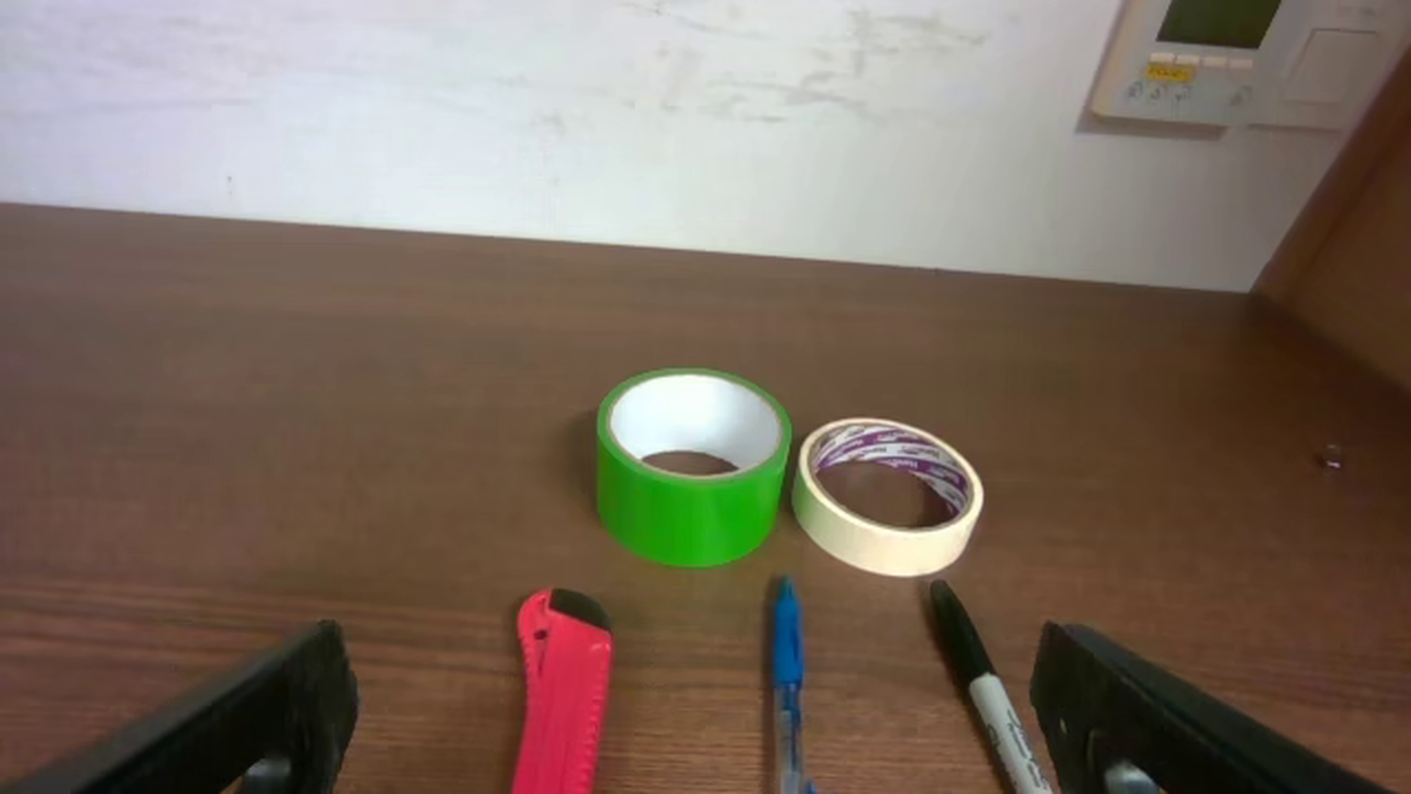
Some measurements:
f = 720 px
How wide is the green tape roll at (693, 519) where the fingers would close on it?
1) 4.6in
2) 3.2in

2) 3.2in

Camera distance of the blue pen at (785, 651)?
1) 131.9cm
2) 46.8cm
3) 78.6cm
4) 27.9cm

4) 27.9cm

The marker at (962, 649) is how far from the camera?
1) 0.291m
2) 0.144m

1) 0.291m

